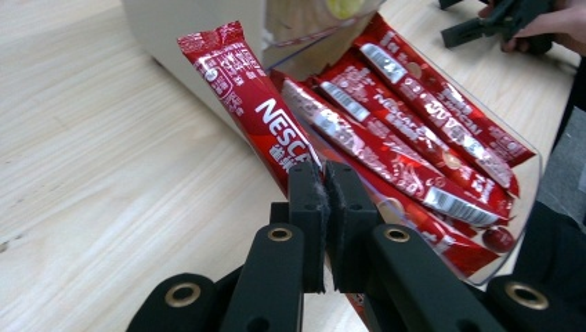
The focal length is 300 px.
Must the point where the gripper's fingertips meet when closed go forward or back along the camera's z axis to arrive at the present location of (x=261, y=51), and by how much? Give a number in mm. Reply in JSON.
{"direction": "forward", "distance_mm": 36}

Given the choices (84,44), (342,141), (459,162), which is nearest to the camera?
(342,141)

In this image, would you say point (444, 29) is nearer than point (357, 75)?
No

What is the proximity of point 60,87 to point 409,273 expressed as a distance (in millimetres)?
295

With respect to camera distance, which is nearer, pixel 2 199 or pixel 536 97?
pixel 2 199

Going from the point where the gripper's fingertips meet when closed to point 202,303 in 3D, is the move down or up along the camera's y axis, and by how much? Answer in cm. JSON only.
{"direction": "down", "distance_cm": 1.7}

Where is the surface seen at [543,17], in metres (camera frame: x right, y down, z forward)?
(0.277, -0.165, 0.329)

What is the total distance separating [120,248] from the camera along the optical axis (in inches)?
7.32

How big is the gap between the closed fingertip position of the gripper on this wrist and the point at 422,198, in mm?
75

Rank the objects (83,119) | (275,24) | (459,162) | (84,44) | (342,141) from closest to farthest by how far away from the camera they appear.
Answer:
(275,24) → (342,141) → (459,162) → (83,119) → (84,44)

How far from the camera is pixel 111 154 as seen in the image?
0.718ft

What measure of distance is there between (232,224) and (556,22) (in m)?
0.399

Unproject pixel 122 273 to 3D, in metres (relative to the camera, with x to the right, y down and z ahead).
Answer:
(-0.102, 0.064, 0.179)

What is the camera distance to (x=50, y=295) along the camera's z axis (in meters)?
0.167

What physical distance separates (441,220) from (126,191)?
200mm

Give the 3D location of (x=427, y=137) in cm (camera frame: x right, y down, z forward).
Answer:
(8.6, -1.8, 19.2)

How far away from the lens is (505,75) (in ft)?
1.167

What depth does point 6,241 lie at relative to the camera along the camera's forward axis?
0.178 metres

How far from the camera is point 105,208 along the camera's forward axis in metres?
0.197

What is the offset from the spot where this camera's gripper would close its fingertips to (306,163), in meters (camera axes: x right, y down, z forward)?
(-0.005, -0.008, -0.009)

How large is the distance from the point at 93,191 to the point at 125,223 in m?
0.034

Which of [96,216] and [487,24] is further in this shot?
[487,24]

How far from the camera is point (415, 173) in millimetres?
163

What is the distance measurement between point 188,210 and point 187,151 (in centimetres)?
5.0

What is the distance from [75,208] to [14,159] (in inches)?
2.37

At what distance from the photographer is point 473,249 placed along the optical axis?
0.153 m

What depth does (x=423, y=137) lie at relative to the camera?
0.191 meters
